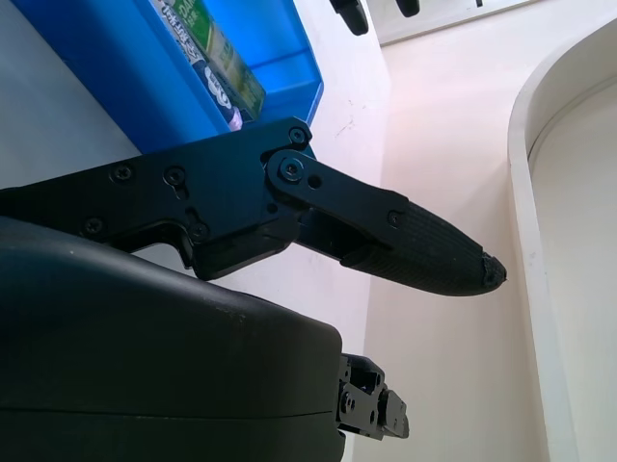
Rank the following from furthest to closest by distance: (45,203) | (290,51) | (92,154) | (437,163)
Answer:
(437,163) > (290,51) > (92,154) > (45,203)

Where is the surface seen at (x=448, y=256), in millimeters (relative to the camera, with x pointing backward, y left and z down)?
(-92, -32, 6)

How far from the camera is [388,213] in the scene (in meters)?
0.089

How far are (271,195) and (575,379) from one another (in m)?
0.584

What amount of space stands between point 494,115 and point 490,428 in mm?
533

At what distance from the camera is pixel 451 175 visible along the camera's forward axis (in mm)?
689

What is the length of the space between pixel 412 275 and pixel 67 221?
74 mm

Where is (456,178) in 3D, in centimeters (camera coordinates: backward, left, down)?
(-68.3, -25.3, -9.7)

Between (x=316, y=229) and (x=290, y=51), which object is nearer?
(x=316, y=229)

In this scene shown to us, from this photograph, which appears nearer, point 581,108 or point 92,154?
point 92,154

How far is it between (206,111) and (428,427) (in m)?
0.528

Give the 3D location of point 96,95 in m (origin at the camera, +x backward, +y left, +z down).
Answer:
(-0.212, 0.124, -0.077)

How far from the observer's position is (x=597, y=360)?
0.496 m

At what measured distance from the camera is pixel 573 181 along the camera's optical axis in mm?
597

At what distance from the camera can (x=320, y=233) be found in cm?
9.3

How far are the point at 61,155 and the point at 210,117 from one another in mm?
78

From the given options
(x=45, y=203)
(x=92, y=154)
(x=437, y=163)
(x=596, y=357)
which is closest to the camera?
(x=45, y=203)

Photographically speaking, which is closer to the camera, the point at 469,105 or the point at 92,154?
the point at 92,154

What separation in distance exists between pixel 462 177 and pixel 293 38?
0.472 metres

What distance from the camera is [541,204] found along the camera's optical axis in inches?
23.83

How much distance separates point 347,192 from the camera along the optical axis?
0.087m

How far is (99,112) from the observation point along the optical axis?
0.215m

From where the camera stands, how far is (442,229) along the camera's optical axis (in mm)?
93
